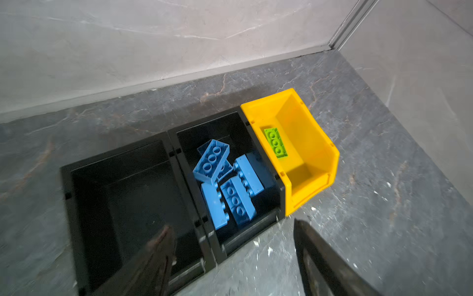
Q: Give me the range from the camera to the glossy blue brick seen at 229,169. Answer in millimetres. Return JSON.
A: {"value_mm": 291}
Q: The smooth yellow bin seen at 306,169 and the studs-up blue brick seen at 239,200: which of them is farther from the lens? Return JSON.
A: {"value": "smooth yellow bin"}
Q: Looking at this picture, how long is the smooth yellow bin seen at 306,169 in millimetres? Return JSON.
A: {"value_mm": 183}
